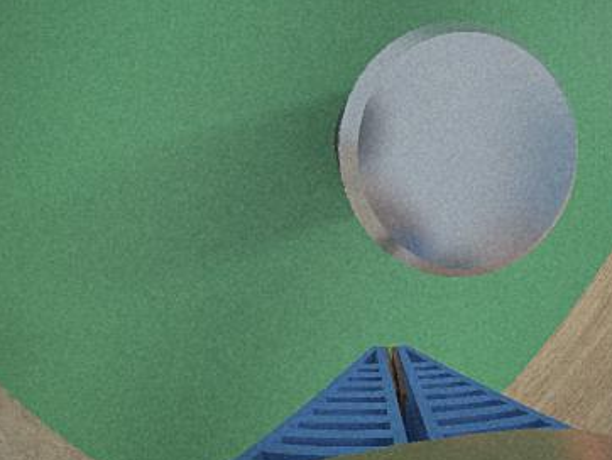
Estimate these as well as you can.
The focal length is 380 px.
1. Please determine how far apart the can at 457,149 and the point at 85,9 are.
About 24.2 centimetres.
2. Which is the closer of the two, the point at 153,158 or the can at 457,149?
The can at 457,149.
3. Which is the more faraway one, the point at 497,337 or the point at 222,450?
The point at 222,450.
